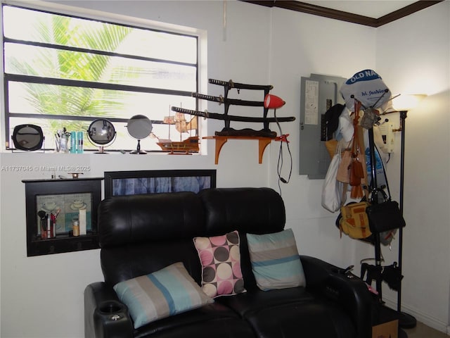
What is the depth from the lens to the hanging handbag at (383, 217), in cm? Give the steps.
Edges: (368, 220), (402, 213)
Physical size across the line of sight ≈ 29.8 cm
Size in pixels = √((402 − 368)² + (220 − 213)²) = 35 px
Focal length ≈ 330 px
Depth = focal length × physical size / size in pixels = 330 × 29.8 / 35 = 281.0 cm
